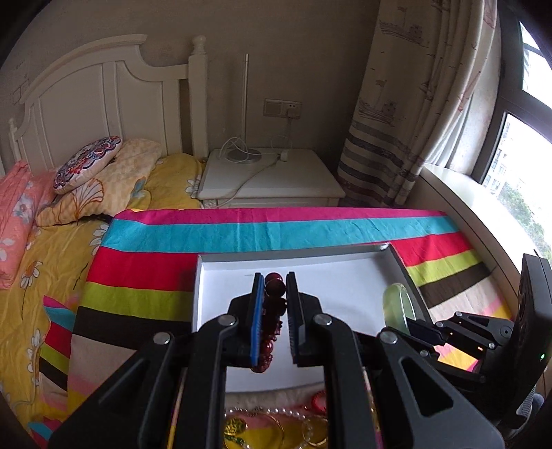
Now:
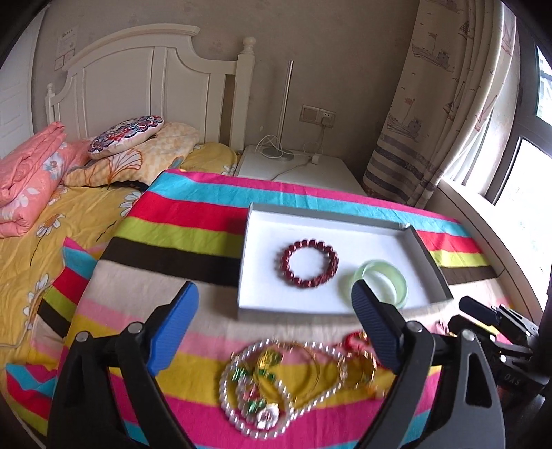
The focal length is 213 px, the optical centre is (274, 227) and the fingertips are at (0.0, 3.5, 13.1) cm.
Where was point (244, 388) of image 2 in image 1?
out of view
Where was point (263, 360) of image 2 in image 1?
[229, 428]
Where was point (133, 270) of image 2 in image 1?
[102, 344]
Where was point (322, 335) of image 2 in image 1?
[286, 398]
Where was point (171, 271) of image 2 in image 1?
[134, 343]
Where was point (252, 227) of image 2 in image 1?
[204, 282]
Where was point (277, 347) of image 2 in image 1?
[241, 415]
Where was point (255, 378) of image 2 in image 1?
[224, 443]
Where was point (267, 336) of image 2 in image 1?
[230, 405]
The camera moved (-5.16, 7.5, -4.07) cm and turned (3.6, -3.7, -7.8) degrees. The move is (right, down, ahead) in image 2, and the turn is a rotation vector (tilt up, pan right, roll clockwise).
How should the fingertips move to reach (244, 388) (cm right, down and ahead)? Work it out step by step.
Match in image 1: out of view, so can't triangulate
Depth by eye ≈ 13.6 cm
Right of the camera ≈ -2.5 cm
Down from the camera ≈ 13.2 cm
Offset = (right, down, depth) - fingertips = (-2.5, 13.2, 13.6) - (0.0, 3.5, 13.1) = (-2.5, 9.7, 0.5) cm
Would the fingertips close on that exact spot? no
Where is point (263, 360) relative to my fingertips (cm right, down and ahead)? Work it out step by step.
Match in image 1: (229, 428)
Lens distortion: too large to triangulate
Depth by eye ≈ 16.2 cm
Right of the camera ≈ -1.0 cm
Down from the camera ≈ 11.7 cm
Offset = (right, down, depth) - fingertips = (-1.0, 11.7, 16.2) - (0.0, 3.5, 13.1) = (-1.0, 8.2, 3.1) cm
Would the fingertips close on that exact spot? no
